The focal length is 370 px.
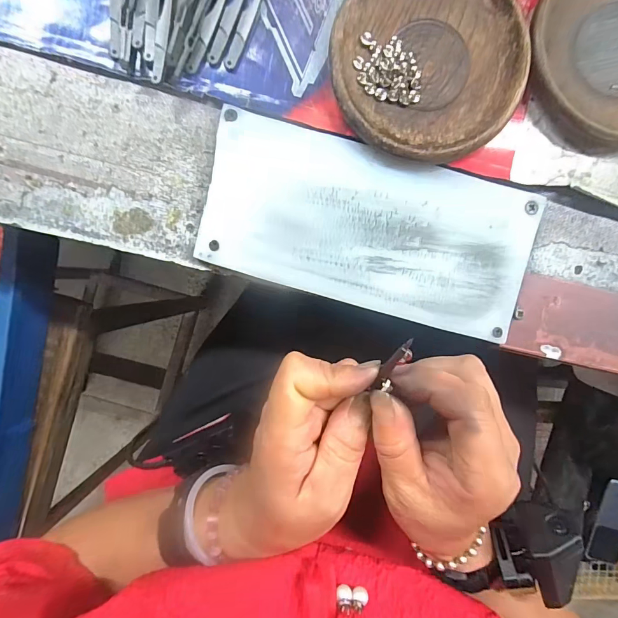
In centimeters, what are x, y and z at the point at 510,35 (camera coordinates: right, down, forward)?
(11.8, -15.9, 20.6)

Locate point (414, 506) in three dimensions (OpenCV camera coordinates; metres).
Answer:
(0.054, 0.099, 0.182)

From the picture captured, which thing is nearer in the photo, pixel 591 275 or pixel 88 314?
pixel 591 275

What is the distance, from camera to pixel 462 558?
0.21 metres

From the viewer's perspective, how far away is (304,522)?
0.588ft

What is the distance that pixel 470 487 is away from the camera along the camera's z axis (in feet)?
0.52

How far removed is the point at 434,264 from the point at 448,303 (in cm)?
2.6

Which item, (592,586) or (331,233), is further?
(592,586)

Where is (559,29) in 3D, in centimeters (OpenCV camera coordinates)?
(15.1, -16.7, 21.0)

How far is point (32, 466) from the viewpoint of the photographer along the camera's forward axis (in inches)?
16.97

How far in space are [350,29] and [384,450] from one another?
9.05 inches

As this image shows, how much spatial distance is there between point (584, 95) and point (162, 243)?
0.27m

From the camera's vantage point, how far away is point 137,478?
34.2cm

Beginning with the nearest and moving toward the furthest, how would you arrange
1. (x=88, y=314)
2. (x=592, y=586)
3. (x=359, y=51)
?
1. (x=359, y=51)
2. (x=88, y=314)
3. (x=592, y=586)

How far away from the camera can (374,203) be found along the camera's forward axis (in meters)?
0.22

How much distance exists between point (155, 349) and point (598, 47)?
89.7 cm

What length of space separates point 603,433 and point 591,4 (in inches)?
22.83

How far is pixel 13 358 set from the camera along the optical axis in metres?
0.36

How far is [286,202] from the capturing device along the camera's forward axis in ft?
0.72

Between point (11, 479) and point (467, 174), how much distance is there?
51.2 centimetres

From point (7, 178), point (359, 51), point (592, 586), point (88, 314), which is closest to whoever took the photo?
point (359, 51)

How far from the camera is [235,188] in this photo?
0.727 feet

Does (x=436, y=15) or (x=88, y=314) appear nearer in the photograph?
(x=436, y=15)
